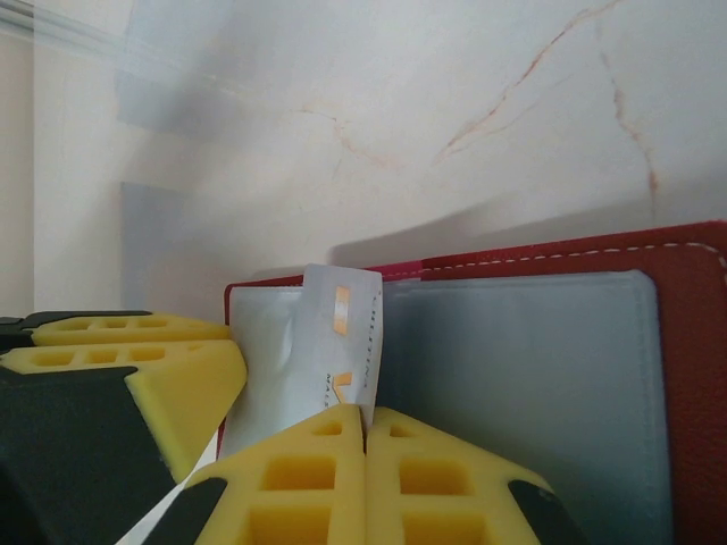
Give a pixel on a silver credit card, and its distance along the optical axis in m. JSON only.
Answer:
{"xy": [339, 330], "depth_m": 0.106}

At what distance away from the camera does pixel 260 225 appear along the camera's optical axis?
165mm

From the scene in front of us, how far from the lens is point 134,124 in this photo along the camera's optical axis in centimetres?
27.9

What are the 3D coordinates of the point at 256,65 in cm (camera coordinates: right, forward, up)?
(-4.1, 17.1, 8.0)

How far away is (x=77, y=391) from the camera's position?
0.11 metres

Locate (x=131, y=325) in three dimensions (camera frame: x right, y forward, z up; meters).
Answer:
(-0.080, 0.154, -0.018)

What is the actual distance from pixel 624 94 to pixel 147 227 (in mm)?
246

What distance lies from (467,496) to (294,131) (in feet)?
0.41

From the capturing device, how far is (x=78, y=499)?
0.368 feet

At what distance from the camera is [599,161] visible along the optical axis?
0.265 feet

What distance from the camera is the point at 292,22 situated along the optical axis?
0.15 m

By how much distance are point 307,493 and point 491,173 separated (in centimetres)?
7.2

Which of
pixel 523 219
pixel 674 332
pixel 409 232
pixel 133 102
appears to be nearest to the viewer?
pixel 674 332

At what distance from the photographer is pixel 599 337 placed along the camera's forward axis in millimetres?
76

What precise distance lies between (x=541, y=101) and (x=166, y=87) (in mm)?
218

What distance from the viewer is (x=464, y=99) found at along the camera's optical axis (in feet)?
0.34

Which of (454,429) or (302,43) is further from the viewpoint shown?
(302,43)

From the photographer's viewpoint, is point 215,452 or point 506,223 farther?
point 215,452
